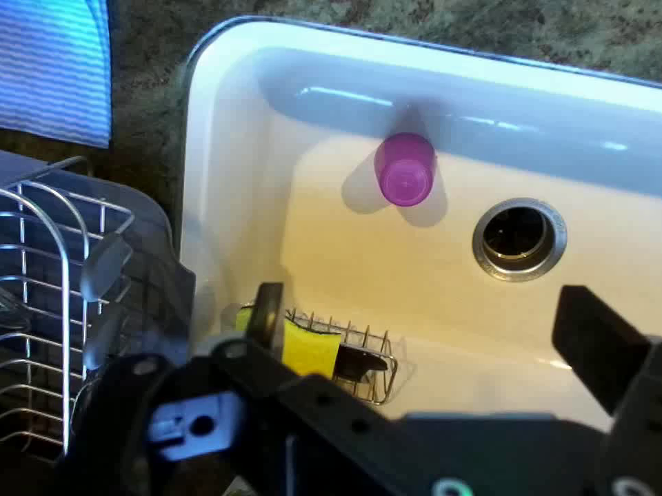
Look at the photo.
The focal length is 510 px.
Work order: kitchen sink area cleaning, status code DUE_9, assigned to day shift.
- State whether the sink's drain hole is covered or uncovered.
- Uncovered
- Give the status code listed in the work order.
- The status code is DUE_9.
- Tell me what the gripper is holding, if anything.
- The gripper does not appear to be holding anything.
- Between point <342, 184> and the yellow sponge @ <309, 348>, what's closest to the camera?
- Between point <342, 184> and the yellow sponge @ <309, 348>, the one that comes first in depth is the yellow sponge @ <309, 348>.
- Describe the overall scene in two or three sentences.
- The view looks down into a white sink set in a dark, mottled countertop, with a pinkish-purple cup and a round metal-rimmed drain inside it. A wire caddy with a yellow item sits in the lower left part of the sink, and a dish rack stands to the left below a blue striped cloth. Dark gripper parts fill much of the bottom of the image.
